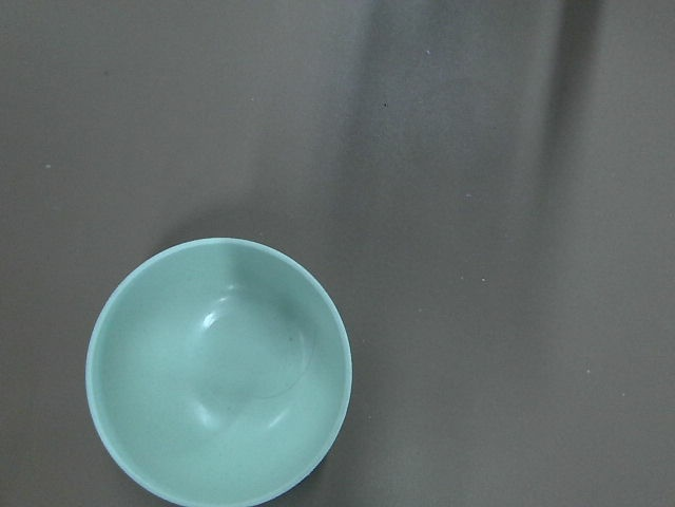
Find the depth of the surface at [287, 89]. 12.3 inches
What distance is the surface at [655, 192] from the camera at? 11.9 inches
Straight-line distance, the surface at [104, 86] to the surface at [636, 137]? 13.4 inches
